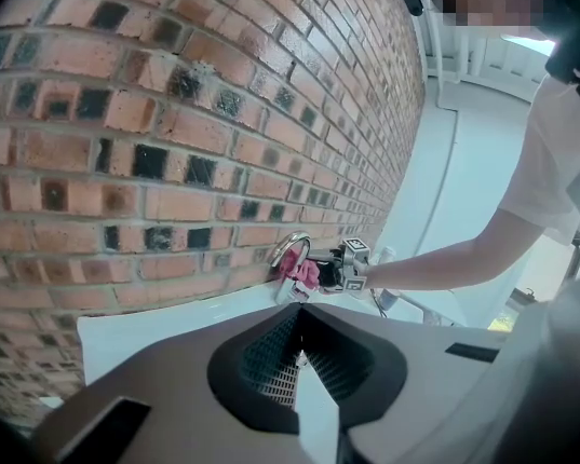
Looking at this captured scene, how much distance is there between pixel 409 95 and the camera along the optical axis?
2.280 feet

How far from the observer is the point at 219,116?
21.3 cm

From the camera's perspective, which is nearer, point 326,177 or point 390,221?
point 326,177

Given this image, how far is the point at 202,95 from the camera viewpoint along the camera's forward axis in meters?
0.180

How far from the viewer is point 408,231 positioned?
1326 mm

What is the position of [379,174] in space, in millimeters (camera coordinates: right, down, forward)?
(501, -323, 796)

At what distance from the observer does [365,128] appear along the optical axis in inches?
19.77

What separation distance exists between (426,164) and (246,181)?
170.7cm

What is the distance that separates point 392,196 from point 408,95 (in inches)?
32.70

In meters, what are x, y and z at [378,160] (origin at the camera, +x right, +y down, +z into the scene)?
(0.448, -0.365, 0.708)

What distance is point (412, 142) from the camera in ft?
3.692

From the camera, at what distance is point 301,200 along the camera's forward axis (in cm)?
44.5

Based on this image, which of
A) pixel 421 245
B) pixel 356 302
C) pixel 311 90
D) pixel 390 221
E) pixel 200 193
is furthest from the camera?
pixel 390 221

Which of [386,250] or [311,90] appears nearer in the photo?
[311,90]

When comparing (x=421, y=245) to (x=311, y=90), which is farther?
(x=421, y=245)

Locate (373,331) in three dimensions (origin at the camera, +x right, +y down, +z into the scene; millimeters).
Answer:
(38, 48, 65)

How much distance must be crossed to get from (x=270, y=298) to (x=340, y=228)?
1.441ft

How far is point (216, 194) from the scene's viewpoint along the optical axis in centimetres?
27.8

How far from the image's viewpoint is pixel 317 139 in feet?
1.224

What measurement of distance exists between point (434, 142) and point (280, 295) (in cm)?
184.9

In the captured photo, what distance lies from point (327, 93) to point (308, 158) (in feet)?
0.585

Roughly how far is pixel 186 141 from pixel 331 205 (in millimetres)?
477

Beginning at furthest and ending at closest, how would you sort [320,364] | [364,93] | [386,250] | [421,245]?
[421,245] → [386,250] → [364,93] → [320,364]
